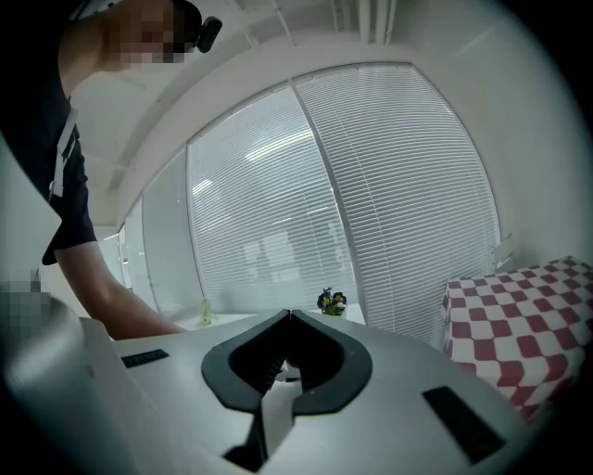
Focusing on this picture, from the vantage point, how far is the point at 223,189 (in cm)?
84.2

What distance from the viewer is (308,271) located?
27.28 inches

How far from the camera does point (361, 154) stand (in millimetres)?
613

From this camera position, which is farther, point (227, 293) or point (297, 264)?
point (227, 293)

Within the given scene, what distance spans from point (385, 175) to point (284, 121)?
0.681m

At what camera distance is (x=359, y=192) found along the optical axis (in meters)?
0.624

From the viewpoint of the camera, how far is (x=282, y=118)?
729mm

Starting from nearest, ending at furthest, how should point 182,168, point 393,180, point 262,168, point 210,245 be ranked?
point 393,180 → point 262,168 → point 210,245 → point 182,168

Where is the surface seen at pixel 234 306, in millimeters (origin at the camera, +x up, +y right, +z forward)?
(-445, -403, 823)

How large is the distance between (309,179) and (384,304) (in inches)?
29.12

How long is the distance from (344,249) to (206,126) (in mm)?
1491

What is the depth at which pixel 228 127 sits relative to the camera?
0.850 metres

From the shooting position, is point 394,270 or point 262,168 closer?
point 394,270

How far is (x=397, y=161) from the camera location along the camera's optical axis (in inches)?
22.21

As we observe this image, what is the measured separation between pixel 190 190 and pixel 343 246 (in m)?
1.206

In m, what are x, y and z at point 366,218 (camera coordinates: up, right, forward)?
(0.096, 0.332, 0.618)

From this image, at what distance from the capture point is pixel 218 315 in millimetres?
821

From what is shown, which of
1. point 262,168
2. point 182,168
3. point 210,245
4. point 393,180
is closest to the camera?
point 393,180

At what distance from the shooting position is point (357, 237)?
0.631 meters

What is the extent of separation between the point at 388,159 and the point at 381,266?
21.26 inches

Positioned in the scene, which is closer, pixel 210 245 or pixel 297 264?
pixel 297 264

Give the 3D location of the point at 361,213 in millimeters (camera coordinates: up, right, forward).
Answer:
(119, 311, 624)

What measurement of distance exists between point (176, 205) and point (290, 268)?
3.824 feet
